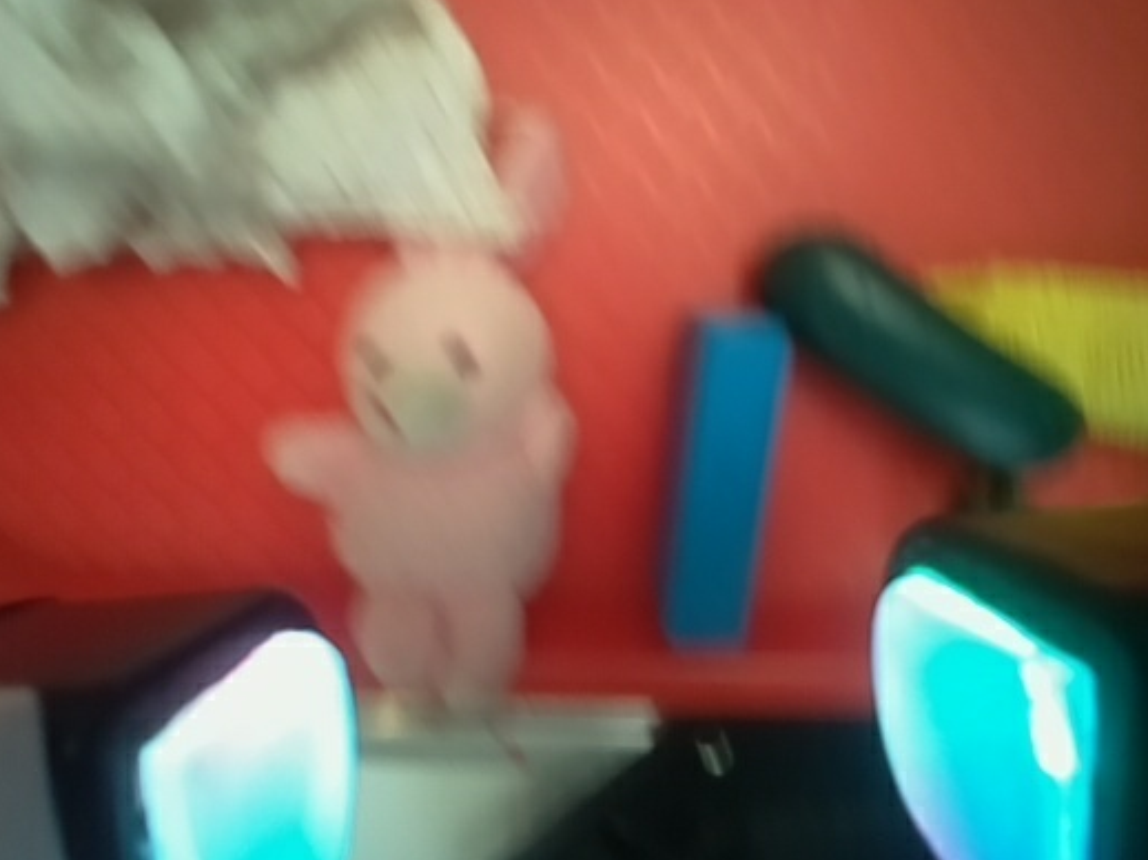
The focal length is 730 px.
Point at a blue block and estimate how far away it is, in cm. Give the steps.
Pixel: (739, 353)
Endpoints: (704, 645), (745, 315)
Apparent size = √((745 − 704)² + (645 − 315)²) = 333 px
Real size ≈ 7.0 cm
Depth = focal length × real size ÷ apparent size = 730 × 7.0 ÷ 333 = 15.3 cm
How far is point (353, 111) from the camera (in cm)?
13.7
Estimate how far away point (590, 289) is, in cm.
15.4
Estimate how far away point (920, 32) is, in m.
0.151
